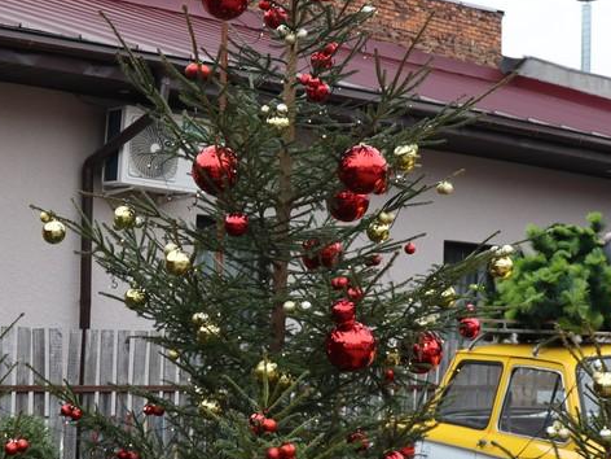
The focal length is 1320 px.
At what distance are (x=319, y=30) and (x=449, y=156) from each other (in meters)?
8.39

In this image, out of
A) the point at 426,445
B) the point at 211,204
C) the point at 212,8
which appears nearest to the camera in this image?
the point at 212,8

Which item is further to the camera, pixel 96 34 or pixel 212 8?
pixel 96 34

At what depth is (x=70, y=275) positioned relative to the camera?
455 inches

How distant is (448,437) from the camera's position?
901cm

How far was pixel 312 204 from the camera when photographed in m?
6.37

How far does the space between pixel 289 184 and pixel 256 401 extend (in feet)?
3.81

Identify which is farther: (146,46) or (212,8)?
(146,46)

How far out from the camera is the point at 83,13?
42.2 feet

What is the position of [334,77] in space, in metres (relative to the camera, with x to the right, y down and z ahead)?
(0.14, -0.75, 6.61)

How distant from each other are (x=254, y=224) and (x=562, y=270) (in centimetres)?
211

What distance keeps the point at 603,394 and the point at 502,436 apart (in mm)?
2134

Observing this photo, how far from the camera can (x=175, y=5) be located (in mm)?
16400

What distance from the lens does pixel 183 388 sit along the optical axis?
643 centimetres

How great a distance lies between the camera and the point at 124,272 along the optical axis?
617 centimetres

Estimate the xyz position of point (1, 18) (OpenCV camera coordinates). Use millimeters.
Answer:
(-2494, -1729, 10798)

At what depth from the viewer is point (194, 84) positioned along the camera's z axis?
633cm

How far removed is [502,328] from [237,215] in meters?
1.85

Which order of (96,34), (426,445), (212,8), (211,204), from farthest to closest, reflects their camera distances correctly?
(96,34) > (426,445) > (211,204) > (212,8)

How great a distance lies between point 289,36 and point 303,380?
1.69 meters

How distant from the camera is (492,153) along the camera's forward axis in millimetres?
14989

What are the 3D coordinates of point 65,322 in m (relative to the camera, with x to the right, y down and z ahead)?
(-2.12, 0.81, 11.48)

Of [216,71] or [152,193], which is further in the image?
[152,193]
